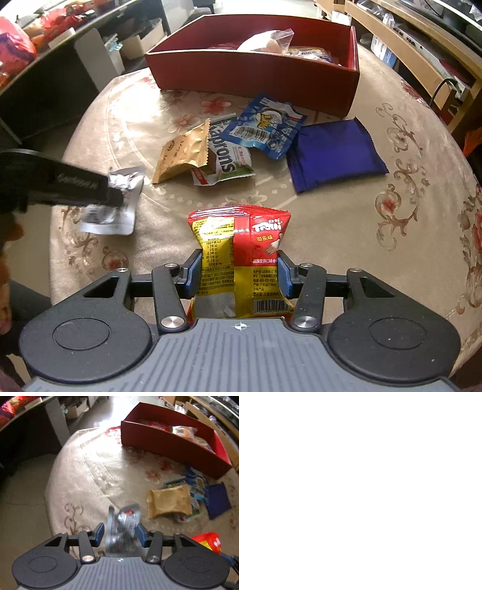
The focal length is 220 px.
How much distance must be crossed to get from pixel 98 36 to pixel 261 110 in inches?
23.07

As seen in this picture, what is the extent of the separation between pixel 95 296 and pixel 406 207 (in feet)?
0.83

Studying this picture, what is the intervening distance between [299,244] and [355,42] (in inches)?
10.60

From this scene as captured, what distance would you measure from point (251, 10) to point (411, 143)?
72.89 inches

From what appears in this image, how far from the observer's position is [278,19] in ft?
0.95

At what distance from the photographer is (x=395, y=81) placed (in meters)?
0.27

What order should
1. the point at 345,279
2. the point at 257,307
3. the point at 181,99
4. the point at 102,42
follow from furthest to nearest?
the point at 102,42 > the point at 181,99 > the point at 257,307 > the point at 345,279

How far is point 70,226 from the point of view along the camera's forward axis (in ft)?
0.71

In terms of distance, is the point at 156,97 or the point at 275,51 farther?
the point at 156,97

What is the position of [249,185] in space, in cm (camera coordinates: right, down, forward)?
(0.9, -1.7, 21.4)

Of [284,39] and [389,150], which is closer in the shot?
[389,150]

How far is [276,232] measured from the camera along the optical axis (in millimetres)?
131

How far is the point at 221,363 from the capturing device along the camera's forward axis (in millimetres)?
42

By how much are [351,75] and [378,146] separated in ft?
0.28

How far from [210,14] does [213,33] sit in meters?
0.04

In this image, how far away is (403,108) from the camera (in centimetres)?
24.2

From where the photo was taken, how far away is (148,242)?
0.20 meters

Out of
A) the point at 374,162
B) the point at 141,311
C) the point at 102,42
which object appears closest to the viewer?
the point at 141,311

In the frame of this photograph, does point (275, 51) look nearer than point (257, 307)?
No

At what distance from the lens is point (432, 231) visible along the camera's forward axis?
16.9 cm

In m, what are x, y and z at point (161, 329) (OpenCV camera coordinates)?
(-0.022, 0.035, 0.053)

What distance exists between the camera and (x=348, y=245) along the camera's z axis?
178 millimetres

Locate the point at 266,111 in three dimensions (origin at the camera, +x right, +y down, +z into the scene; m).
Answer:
(0.028, -0.102, 0.234)
